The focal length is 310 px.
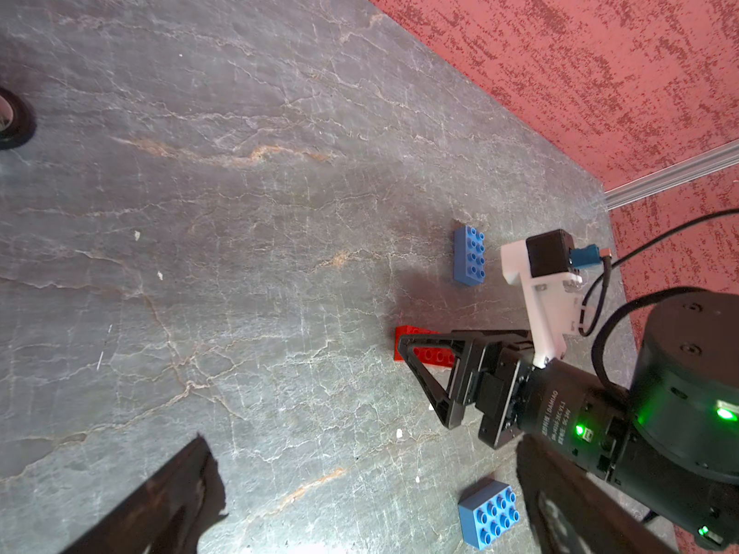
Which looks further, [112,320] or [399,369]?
[399,369]

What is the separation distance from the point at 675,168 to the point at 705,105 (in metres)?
0.180

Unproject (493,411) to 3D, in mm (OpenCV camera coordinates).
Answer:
(85, 86, 217)

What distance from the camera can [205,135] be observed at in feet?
0.813

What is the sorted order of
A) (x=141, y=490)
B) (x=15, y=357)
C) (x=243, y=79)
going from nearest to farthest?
1. (x=141, y=490)
2. (x=15, y=357)
3. (x=243, y=79)

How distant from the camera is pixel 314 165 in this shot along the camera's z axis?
11.87 inches

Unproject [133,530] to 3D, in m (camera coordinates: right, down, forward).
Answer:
(-0.049, 0.049, 0.064)

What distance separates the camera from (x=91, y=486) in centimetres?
17.0

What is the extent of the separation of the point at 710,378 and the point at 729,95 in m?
0.690

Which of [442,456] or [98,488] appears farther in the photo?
[442,456]

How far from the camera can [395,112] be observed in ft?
1.272

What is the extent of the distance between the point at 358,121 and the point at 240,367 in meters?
0.269

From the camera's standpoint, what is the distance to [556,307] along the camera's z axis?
0.235m

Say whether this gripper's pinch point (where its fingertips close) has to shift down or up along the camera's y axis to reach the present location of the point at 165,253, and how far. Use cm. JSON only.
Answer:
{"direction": "up", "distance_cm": 6.5}

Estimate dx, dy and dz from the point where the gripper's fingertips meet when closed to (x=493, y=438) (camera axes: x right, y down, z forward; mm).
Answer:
(86, 55, 121)

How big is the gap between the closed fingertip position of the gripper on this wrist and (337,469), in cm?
18.3

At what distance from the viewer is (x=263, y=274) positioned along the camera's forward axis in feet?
0.821

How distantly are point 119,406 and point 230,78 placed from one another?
0.830ft

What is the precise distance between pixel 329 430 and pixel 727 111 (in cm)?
83.2

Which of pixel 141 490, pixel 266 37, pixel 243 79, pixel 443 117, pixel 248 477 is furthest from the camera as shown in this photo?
pixel 443 117

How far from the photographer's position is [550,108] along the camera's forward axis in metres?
0.563

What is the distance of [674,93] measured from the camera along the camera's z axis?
0.527 m

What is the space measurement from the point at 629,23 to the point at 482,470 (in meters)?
0.580

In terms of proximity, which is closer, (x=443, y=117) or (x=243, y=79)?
(x=243, y=79)

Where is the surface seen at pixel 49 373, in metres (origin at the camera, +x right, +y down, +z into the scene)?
(-0.177, 0.050, 0.170)

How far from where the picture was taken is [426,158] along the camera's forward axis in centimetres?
40.3

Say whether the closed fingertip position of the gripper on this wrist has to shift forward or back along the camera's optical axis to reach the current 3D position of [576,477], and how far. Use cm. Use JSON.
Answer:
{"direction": "back", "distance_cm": 2.1}
